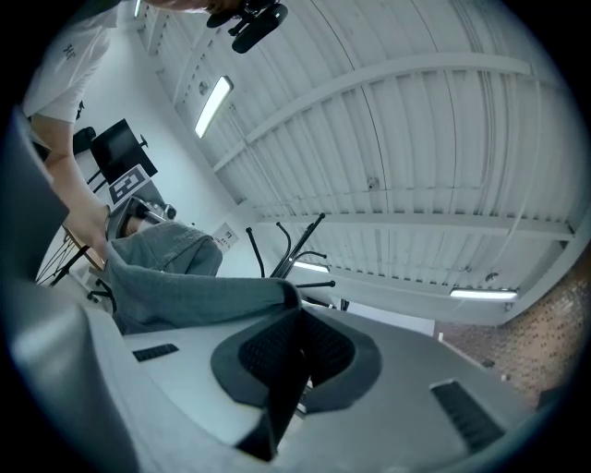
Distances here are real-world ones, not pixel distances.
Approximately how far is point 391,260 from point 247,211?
10.090 feet

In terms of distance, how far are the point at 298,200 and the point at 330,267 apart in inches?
72.68

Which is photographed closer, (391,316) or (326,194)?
(326,194)

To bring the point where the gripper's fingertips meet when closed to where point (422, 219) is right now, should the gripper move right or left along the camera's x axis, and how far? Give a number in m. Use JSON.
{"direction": "right", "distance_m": 1.400}

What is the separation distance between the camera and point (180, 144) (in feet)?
6.631

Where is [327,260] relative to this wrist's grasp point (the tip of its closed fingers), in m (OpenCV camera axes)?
(0.714, 0.543, 3.003)

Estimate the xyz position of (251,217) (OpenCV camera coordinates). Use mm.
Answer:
(-1054, -388, 3186)

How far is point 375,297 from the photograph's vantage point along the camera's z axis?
104.20 inches

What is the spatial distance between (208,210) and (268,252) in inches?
70.29

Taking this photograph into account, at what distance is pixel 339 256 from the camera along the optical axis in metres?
2.749

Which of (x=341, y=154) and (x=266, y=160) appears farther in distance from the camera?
(x=266, y=160)

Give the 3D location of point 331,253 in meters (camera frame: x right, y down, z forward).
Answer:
(0.722, 0.408, 2.837)

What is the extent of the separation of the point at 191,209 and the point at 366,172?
2998mm

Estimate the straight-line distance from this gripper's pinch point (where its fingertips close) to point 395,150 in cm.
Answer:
156.1

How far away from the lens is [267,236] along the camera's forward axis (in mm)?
3565

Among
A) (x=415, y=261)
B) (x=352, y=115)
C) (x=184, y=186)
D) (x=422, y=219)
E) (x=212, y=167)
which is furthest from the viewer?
(x=212, y=167)

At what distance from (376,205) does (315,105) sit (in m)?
1.316

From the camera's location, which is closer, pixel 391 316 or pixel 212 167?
pixel 212 167

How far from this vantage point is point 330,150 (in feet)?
4.562

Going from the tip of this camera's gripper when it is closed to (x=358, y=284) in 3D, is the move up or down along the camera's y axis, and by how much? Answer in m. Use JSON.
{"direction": "down", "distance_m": 1.107}

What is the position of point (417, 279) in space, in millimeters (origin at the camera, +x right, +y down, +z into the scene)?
(2173, 814, 1963)

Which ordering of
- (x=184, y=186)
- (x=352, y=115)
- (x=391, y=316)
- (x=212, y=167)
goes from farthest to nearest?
(x=391, y=316)
(x=212, y=167)
(x=184, y=186)
(x=352, y=115)

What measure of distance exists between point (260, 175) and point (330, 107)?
5.049ft

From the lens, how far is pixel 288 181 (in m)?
2.053

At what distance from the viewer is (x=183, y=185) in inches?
86.51

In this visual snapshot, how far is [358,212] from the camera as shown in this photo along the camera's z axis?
5.873ft

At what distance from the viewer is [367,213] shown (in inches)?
67.37
